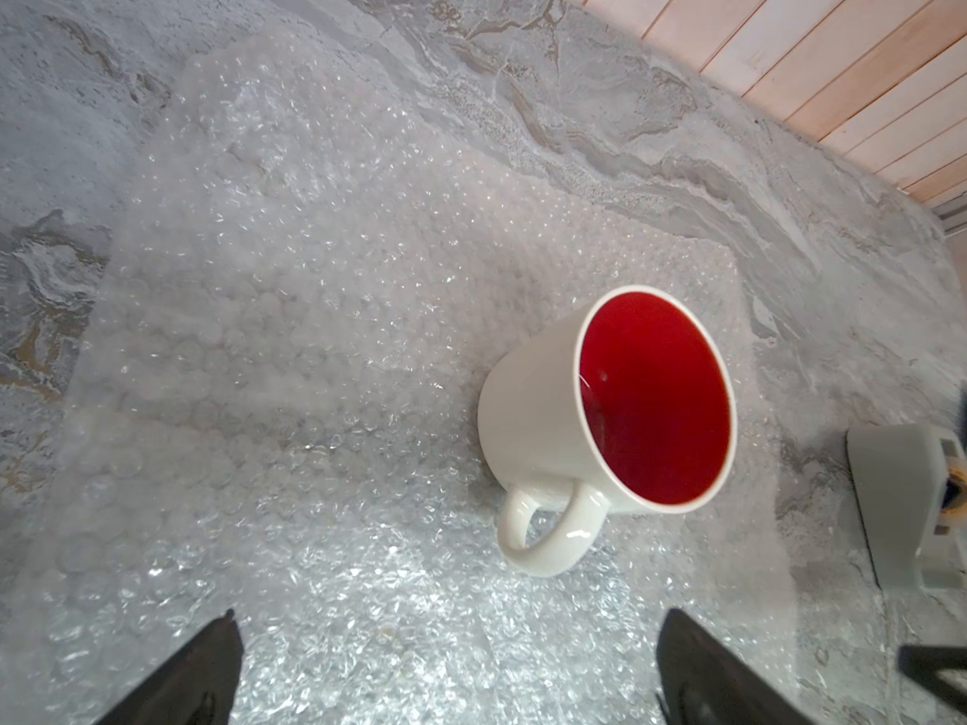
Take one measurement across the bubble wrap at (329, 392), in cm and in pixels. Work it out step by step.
True size ≈ 40.1 cm
Edge pixels: (68, 392), (758, 392)
Apparent size = 758 − 68 = 690 px
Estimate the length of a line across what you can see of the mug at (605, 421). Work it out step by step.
True size ≈ 11.2 cm
Edge pixels: (494, 474), (724, 366)
Apparent size = √((724 − 494)² + (474 − 366)²) = 254 px
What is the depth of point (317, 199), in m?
0.215
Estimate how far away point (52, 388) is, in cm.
15.7
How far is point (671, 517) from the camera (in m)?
0.258
